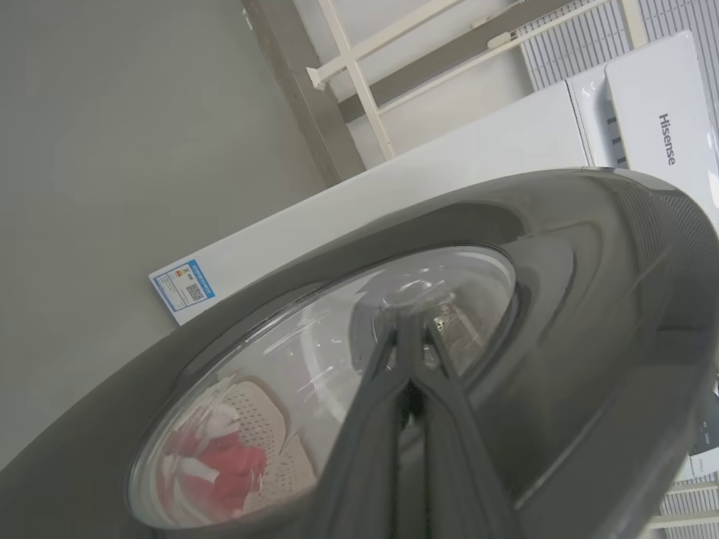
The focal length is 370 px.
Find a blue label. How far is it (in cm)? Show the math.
Location: (185, 284)
Edge pixels: (174, 267), (191, 306)
Size in the image = sqrt((191 - 174)**2 + (306 - 267)**2) = 43 px
Real size ~ 6.9 cm
Depth = focal length * real size / size in the image = 370 * 6.9 / 43 = 59.4 cm
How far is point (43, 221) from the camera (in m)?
0.473
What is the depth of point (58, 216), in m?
0.493
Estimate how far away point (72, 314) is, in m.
0.493
